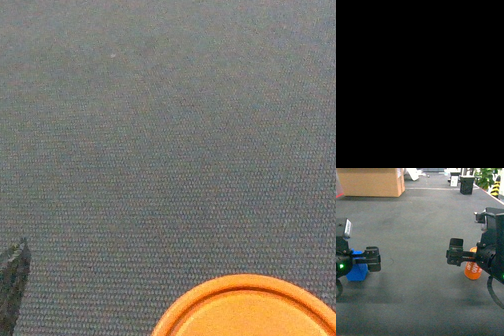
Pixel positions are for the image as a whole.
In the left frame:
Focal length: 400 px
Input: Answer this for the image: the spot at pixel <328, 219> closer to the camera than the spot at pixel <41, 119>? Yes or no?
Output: Yes.
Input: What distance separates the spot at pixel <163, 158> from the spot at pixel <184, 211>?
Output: 3.6 cm.
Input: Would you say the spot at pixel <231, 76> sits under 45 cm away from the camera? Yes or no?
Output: Yes.
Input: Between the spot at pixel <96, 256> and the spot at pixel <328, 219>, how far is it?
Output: 10.7 cm.
